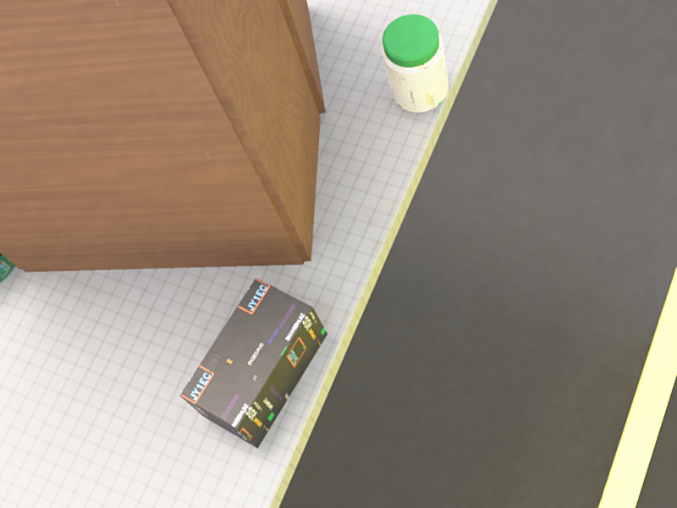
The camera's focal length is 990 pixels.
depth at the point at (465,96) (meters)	2.129
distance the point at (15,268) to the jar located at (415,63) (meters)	0.470
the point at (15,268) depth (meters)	1.051
